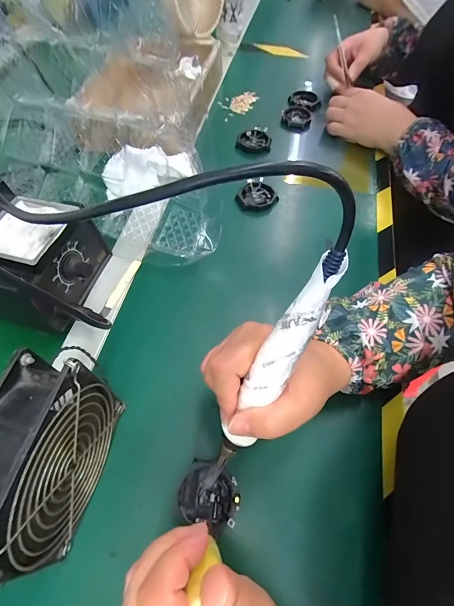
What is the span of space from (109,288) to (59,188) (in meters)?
0.169

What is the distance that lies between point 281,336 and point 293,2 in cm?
110.7

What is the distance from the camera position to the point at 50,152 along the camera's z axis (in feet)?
1.420

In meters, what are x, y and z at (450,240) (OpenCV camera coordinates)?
(0.336, -0.093, 0.486)

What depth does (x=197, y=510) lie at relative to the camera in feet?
0.856

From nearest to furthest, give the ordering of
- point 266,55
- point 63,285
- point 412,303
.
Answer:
point 412,303 < point 63,285 < point 266,55

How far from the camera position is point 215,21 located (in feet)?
2.119

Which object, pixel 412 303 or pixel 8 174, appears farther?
pixel 8 174

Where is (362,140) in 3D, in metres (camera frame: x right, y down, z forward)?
(0.214, -0.257, 0.512)

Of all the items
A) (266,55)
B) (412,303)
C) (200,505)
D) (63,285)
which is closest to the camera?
(200,505)

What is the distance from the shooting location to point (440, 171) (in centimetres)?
45.8

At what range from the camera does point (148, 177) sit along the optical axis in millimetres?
462

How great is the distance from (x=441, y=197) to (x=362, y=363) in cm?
34.9

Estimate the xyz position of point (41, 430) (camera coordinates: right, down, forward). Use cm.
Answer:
(-10.6, 7.2, 18.4)

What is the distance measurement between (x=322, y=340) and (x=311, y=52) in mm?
1081

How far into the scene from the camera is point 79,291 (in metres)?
0.354

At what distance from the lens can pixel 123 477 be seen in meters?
0.297

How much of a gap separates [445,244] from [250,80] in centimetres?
57.3

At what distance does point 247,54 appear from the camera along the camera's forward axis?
723 mm

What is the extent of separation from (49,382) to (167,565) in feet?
0.427

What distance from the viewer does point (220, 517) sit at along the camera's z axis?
259 millimetres

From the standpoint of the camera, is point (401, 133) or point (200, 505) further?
point (401, 133)
